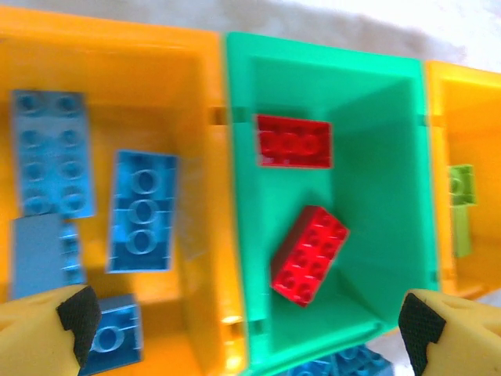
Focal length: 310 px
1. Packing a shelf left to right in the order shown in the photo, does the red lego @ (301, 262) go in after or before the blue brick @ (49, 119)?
After.
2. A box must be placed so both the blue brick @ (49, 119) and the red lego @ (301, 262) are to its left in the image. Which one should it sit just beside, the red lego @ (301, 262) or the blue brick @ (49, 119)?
The red lego.
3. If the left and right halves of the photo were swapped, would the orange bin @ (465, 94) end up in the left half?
Yes.
